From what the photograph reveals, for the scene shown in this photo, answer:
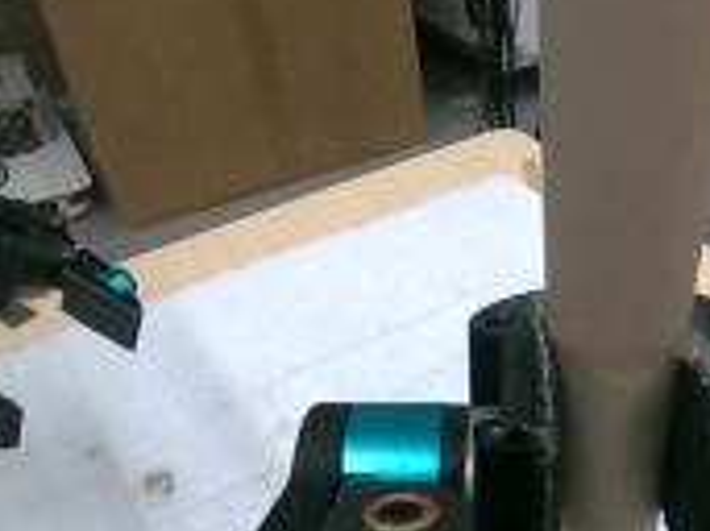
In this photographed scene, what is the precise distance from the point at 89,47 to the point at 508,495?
6.389 feet

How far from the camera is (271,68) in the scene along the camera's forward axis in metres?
2.050

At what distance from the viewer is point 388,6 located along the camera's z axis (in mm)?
2080

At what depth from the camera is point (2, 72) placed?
2397 millimetres

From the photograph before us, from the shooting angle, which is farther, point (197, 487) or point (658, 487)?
point (197, 487)

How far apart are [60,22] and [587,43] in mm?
1932

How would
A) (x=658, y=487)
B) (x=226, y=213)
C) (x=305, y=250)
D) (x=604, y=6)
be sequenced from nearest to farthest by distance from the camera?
1. (x=604, y=6)
2. (x=658, y=487)
3. (x=305, y=250)
4. (x=226, y=213)

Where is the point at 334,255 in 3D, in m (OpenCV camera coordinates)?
(-0.012, -0.007, 0.673)

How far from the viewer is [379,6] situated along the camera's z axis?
81.72 inches

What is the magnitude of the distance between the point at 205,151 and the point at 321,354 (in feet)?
5.123

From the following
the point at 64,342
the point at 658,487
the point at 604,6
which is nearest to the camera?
the point at 604,6

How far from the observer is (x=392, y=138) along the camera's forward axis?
7.364ft

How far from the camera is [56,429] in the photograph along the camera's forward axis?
22.18 inches

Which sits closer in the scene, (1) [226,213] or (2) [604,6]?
(2) [604,6]

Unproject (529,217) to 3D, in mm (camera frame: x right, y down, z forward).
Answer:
(133, -36, 674)

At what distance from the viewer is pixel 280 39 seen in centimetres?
202.5

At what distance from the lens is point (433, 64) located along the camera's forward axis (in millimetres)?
2617

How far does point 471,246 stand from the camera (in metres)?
0.654

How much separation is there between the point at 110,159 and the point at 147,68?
0.209 m

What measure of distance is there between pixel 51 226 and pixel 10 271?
26 mm

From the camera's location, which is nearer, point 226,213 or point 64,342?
point 64,342

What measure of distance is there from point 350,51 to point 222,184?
0.416 metres

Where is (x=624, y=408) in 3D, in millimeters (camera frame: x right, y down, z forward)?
(28, 15, 89)
